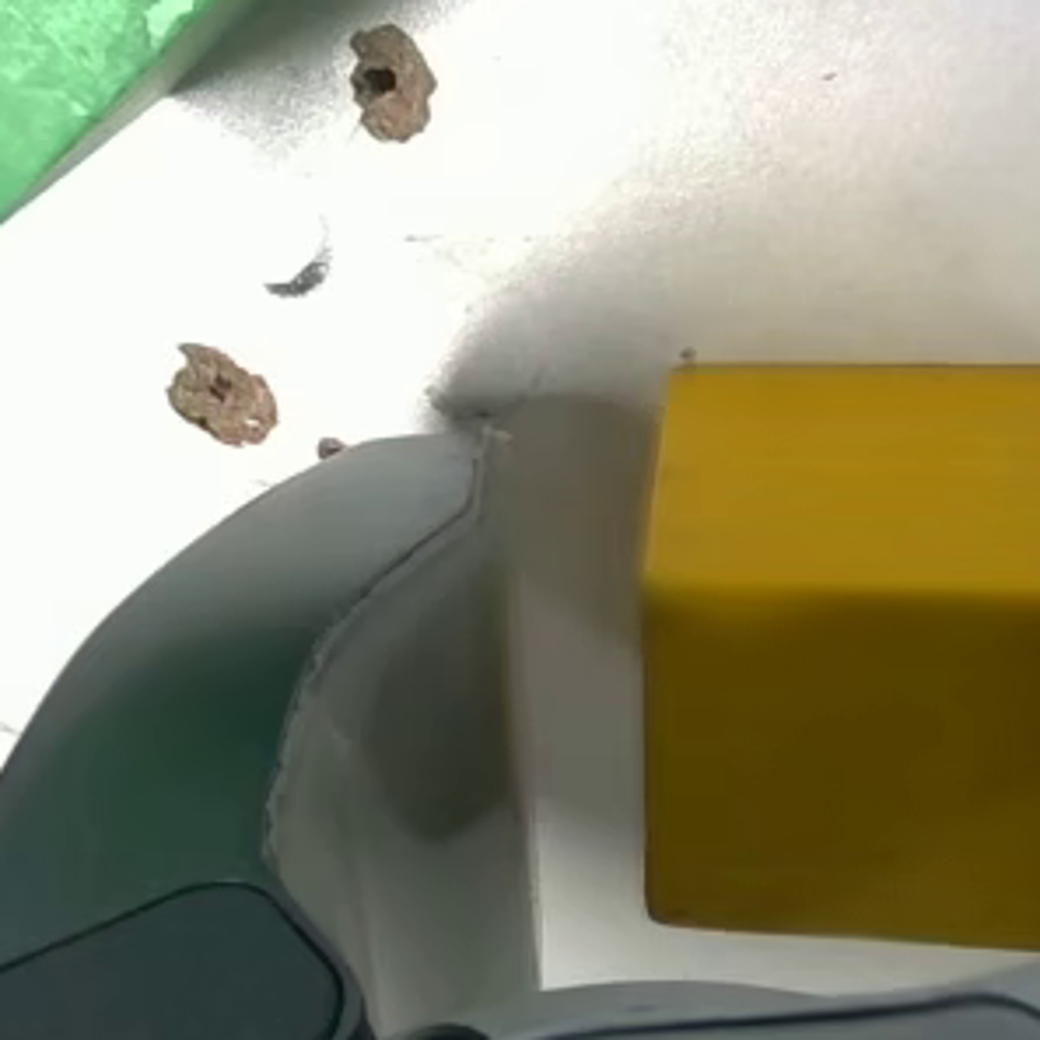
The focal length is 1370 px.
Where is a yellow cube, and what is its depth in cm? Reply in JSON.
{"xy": [908, 597], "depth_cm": 10.0}
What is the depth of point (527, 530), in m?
0.153
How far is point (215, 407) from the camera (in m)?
0.151
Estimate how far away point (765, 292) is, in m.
0.133
